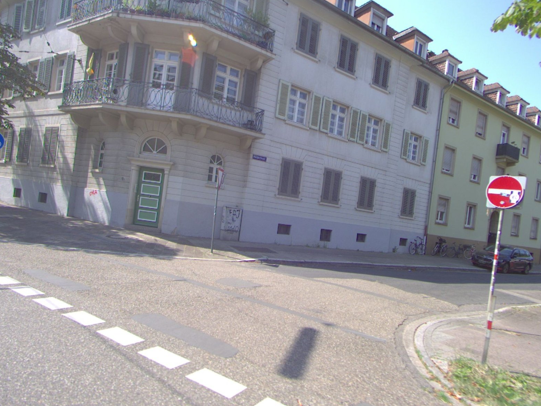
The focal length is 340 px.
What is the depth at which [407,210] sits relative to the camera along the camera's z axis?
818 inches

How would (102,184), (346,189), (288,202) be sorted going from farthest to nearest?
(346,189)
(288,202)
(102,184)

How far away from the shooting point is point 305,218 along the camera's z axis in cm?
1661

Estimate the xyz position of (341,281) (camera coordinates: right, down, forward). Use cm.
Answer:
(192, 204, 914)

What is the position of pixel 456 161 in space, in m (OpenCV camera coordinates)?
(12.84, -2.75, 23.23)

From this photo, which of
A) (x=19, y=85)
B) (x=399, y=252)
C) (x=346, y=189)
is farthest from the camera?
(x=399, y=252)

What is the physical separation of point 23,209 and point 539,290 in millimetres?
22639

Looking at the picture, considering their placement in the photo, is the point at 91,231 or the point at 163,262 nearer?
the point at 163,262

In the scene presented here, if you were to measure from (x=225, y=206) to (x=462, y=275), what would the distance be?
10694mm

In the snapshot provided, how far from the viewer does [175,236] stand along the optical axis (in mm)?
13499

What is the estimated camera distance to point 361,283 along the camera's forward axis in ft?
29.9

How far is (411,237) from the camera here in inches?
833

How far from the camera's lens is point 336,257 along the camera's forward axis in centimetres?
1434

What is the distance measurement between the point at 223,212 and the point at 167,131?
3838mm

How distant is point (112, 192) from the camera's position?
46.0 feet

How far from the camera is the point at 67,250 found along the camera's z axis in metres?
9.12

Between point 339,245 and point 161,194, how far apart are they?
9149 millimetres

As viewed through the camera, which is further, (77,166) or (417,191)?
(417,191)

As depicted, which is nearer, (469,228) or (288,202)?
(288,202)

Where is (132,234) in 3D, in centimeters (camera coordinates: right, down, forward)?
(-504, 112, 1266)

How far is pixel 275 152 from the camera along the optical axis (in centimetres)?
1562

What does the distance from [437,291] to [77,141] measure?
15.2 meters

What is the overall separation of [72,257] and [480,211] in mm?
26474
